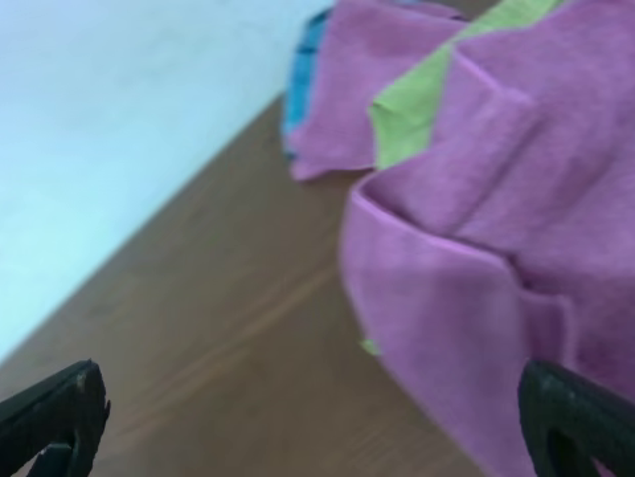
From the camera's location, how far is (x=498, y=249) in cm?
24.1

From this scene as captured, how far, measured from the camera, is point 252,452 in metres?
0.29

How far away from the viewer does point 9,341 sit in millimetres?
715

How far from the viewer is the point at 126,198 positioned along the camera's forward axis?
2.057 feet

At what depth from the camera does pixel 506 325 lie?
0.21 metres

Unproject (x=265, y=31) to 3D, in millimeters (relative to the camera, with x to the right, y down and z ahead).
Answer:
(-68, -268, 551)

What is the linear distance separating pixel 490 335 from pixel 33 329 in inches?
29.03

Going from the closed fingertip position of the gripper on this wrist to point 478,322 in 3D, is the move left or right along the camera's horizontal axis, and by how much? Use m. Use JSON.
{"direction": "right", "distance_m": 0.084}

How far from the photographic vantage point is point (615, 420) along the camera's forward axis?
0.07m

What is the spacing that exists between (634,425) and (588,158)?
217 millimetres

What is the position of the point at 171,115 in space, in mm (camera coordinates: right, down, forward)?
(-200, -168, 580)

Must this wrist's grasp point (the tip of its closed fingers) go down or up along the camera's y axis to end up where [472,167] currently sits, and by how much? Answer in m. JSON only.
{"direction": "up", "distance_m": 0.073}

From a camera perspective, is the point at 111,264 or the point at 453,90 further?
the point at 111,264

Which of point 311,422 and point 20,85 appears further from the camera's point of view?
point 20,85

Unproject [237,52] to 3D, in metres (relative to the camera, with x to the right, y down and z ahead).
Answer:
(-0.105, -0.243, 0.557)

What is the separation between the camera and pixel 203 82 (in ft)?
1.86

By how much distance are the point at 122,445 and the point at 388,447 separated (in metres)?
0.27

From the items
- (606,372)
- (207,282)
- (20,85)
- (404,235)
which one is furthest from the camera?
(20,85)

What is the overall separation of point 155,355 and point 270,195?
0.657 ft

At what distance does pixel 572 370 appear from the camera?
19.1cm

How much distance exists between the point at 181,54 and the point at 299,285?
1.213ft

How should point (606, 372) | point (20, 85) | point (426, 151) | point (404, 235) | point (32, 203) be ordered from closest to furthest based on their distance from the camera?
point (606, 372) → point (404, 235) → point (426, 151) → point (20, 85) → point (32, 203)

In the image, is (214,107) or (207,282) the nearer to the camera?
(207,282)

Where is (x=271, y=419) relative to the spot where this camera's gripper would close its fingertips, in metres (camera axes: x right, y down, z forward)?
(-0.028, 0.089, 0.197)

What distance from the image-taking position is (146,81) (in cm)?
54.7

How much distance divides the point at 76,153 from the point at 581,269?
23.58 inches

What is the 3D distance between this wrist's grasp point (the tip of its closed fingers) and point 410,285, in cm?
15.1
